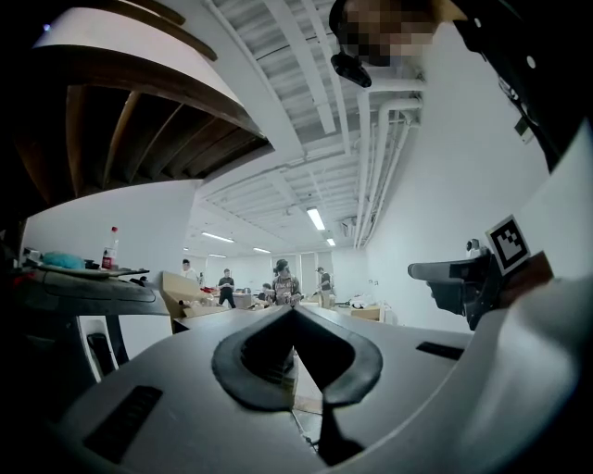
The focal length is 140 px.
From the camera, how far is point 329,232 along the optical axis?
4.672 metres

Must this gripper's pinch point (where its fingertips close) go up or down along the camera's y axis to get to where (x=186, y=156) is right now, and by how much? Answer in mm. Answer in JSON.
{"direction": "up", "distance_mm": 866}

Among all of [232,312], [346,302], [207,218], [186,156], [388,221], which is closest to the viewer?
[232,312]

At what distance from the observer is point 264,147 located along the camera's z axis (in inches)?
55.72

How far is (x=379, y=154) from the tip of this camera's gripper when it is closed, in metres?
1.637

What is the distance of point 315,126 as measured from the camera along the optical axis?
4.136 ft

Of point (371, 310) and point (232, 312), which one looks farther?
point (371, 310)

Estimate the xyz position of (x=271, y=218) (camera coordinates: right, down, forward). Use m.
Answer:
(-0.559, -0.498, 3.632)

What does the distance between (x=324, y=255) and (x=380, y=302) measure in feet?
9.831

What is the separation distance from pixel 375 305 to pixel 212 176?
3.949 meters

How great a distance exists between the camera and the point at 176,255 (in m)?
1.452

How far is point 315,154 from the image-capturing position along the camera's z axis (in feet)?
4.547

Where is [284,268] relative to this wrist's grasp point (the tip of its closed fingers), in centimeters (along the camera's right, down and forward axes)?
(-13.5, 45.0, 202.0)

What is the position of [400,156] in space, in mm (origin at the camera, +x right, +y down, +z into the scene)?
(1382, -1029, 1377)

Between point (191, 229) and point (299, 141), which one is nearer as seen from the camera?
point (299, 141)

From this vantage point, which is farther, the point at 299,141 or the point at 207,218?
the point at 207,218

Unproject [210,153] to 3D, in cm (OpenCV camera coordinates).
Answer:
(-90.5, -92.3, 126.5)

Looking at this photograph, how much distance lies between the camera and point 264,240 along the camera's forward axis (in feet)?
17.198

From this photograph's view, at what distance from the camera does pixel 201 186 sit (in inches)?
70.15

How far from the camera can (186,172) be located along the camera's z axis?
1.478 m

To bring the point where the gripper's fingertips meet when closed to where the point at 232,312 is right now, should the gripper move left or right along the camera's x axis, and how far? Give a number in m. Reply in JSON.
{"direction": "left", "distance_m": 0.493}

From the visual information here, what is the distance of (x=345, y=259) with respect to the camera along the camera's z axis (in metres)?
5.241

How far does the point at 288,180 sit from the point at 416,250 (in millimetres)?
2077

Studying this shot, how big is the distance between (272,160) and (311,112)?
0.659 metres

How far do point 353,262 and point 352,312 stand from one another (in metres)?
2.787

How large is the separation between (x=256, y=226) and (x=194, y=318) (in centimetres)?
357.9

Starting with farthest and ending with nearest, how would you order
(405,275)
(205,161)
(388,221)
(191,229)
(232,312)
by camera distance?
(191,229) > (388,221) > (405,275) > (205,161) > (232,312)
